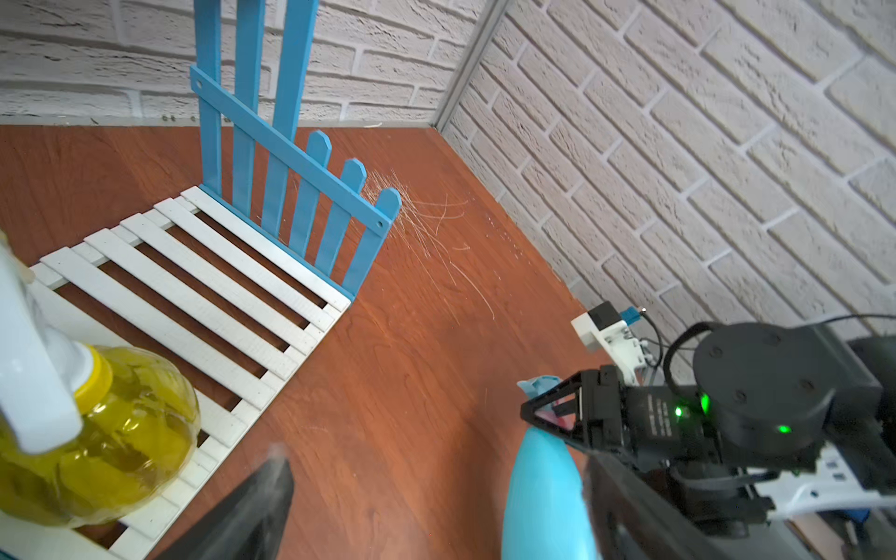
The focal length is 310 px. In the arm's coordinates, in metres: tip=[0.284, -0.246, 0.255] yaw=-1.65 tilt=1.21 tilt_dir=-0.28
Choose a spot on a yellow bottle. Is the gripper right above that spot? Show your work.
Yellow bottle: at (101, 409)
Where the gripper would land: (308, 532)
Gap right in the image ~ -0.123 m
Gap up in the image ~ 0.031 m
Image right, in the arm's axes = (cos(yaw), sin(yaw)) = (cos(-1.65), sin(-1.65)) = (-0.079, -0.997)
Image up, in the arm's axes = (-sin(yaw), cos(yaw)) = (0.997, -0.079)
Move = gap right * image right + gap up * image up = -0.123 * (-0.079, -0.997) + 0.031 * (0.997, -0.079) = (0.041, 0.120) m
New position = tip + move = (0.284, -0.246) + (0.041, 0.120) = (0.325, -0.126) m
Distance to move = sqrt(0.041**2 + 0.120**2) = 0.127 m
Lined up (within 0.02 m)? 0.127 >= 0.02, so no
